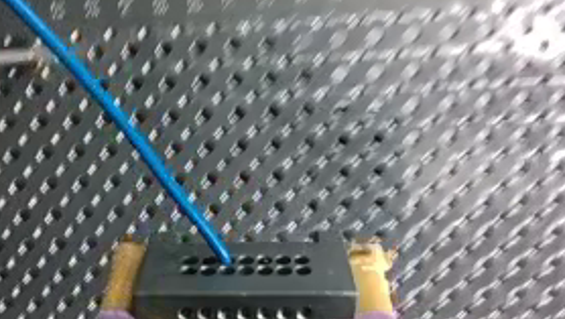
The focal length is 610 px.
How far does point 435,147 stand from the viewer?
1.189 ft

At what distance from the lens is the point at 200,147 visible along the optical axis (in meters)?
0.364

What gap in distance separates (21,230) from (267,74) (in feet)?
0.599

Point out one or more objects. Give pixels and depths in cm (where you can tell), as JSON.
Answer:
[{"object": "cable", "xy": [102, 104]}, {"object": "grey connector", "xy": [248, 281], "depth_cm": 11.6}]

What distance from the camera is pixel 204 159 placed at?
365mm

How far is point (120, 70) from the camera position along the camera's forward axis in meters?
0.354

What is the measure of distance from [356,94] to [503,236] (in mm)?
122

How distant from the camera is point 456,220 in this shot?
0.371m

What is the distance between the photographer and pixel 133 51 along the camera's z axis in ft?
1.170

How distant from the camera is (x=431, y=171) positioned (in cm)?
36.5

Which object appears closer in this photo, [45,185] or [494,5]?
[494,5]

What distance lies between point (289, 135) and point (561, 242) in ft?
0.567

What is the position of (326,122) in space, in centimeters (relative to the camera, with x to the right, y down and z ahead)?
(2.5, -2.1, 36.0)

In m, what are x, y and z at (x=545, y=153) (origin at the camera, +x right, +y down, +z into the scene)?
(0.150, -0.003, 0.362)

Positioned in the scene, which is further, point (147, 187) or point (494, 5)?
point (147, 187)

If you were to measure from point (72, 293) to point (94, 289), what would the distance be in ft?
0.050

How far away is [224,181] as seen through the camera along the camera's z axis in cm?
36.7
